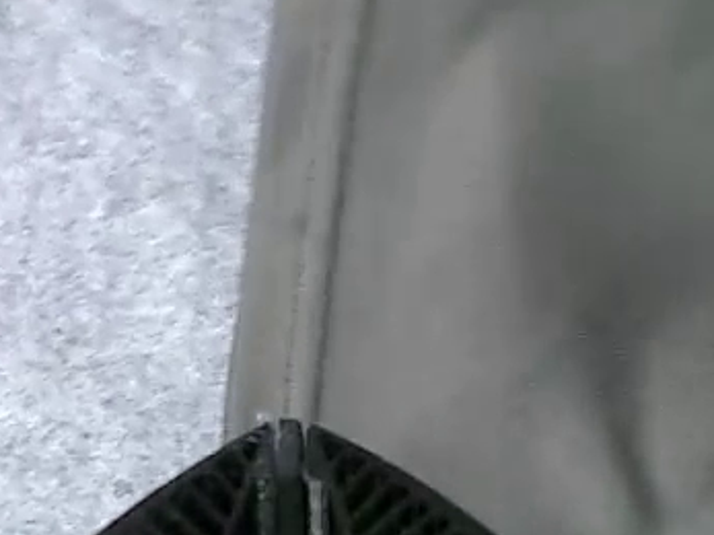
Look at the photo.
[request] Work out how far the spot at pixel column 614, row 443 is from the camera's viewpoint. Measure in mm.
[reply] I'd say 199 mm.
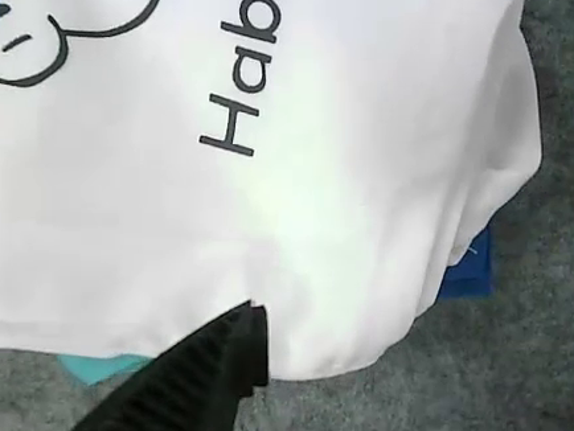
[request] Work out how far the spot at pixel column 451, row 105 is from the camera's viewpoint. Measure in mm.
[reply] I'd say 162 mm.
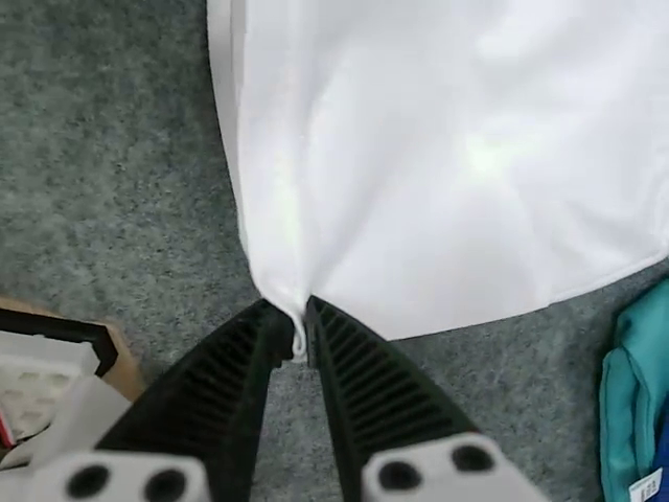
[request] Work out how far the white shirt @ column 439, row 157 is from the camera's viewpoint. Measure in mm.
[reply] I'd say 167 mm.
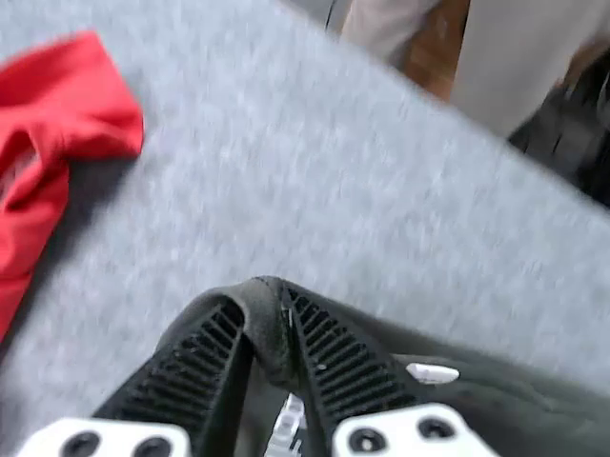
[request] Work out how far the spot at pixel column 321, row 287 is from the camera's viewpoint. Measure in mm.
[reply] I'd say 270 mm.
